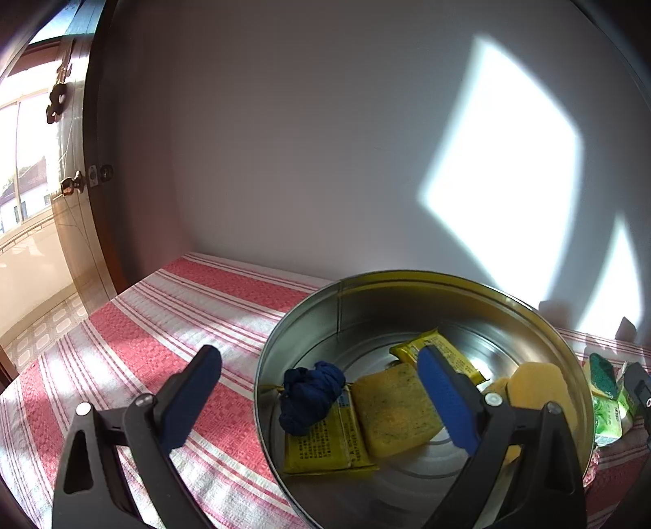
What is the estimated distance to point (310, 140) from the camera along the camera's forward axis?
0.297 meters

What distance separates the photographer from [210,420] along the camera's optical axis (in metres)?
0.164

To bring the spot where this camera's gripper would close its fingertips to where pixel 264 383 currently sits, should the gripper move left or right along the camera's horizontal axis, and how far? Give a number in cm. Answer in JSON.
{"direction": "left", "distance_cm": 3.3}

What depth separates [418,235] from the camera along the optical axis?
0.978 feet

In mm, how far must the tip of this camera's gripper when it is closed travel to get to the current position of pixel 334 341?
111

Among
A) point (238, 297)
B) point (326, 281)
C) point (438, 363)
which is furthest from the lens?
point (326, 281)

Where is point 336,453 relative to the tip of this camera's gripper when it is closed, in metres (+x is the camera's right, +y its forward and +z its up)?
(0.011, -0.004, -0.074)

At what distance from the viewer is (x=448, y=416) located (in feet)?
0.236

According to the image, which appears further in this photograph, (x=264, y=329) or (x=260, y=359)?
(x=264, y=329)

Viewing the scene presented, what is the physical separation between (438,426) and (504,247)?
240 mm

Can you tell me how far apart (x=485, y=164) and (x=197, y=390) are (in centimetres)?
32.9

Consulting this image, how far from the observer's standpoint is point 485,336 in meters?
0.220

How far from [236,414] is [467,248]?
0.313 m

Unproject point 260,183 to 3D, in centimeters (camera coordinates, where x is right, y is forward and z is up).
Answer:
(-8.9, 35.7, 14.6)

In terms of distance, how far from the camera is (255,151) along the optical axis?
335 mm

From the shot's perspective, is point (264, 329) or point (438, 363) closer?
point (438, 363)

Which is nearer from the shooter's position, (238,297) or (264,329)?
(264,329)

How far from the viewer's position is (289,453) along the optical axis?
0.419 ft

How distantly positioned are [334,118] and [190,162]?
29.2 centimetres

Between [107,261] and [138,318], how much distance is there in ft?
1.287

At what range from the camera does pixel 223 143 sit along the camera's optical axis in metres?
0.348

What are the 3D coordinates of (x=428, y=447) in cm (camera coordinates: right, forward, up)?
(8.0, 13.8, -12.3)

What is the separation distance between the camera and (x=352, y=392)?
0.554 feet

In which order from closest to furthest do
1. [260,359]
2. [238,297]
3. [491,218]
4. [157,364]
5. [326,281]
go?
1. [260,359]
2. [157,364]
3. [491,218]
4. [238,297]
5. [326,281]

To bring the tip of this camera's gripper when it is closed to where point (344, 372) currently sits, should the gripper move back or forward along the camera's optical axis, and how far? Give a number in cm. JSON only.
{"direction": "forward", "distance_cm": 8.4}

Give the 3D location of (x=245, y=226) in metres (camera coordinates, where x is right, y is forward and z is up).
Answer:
(-0.125, 0.407, 0.087)

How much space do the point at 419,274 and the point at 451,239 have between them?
83mm
